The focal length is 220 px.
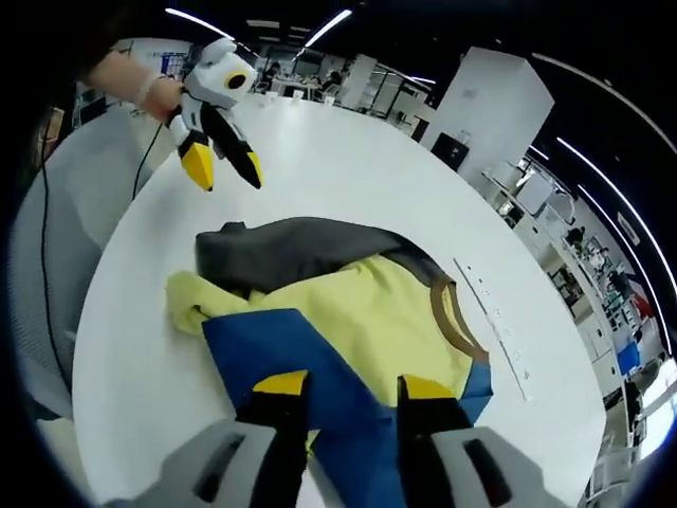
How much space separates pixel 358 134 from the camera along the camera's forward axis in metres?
0.81

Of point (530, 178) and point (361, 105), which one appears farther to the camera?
point (361, 105)

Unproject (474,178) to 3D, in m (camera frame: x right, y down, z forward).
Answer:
(1.481, -1.090, 2.232)

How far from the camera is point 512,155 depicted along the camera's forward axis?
2108mm

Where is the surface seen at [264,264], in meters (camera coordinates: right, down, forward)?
(-0.079, -0.004, 0.193)

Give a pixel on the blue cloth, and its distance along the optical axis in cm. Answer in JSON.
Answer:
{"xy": [317, 370], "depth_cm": 13.7}

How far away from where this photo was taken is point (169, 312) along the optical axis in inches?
6.11

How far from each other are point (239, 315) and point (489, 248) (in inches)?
23.11

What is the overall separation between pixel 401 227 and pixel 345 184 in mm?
146

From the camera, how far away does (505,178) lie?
5.981 feet

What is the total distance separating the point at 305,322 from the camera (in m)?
0.16

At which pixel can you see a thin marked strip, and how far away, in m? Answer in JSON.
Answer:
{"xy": [497, 328], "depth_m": 0.308}

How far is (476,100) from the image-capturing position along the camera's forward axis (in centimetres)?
180.3

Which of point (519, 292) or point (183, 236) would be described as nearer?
point (183, 236)

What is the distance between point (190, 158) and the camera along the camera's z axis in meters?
0.15

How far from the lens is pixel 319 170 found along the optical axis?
0.44 meters

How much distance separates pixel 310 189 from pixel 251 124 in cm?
44.7

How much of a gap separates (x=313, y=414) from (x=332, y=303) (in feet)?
0.36

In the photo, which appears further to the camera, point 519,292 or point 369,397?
point 519,292
